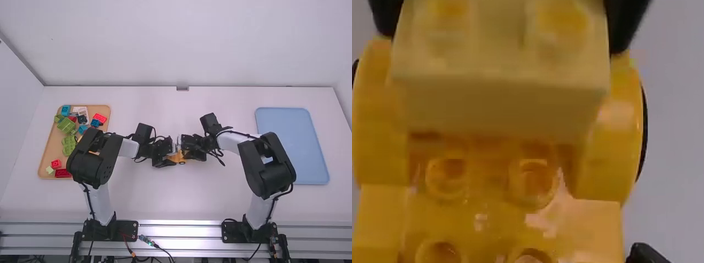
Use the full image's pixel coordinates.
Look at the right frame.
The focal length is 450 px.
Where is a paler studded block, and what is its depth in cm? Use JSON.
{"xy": [500, 20], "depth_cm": 7.1}
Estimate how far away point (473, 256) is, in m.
0.08
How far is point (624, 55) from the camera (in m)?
0.09
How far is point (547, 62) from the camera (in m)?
0.07
